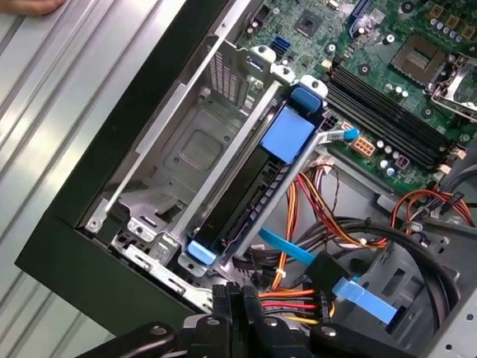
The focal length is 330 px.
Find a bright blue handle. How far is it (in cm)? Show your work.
Pixel: (287, 132)
Opposite edges: (273, 155), (300, 116)
Apparent size = √((300 - 273)² + (155 - 116)²) = 47 px
Actual size ≈ 2.7 cm
Distance from the camera = focal length · actual size / apparent size = 330 · 2.7 / 47 = 19.0 cm
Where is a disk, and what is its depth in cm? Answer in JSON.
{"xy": [238, 206], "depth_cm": 19.0}
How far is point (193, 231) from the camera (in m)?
0.195
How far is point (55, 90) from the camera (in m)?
0.351
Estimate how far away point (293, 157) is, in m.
0.189
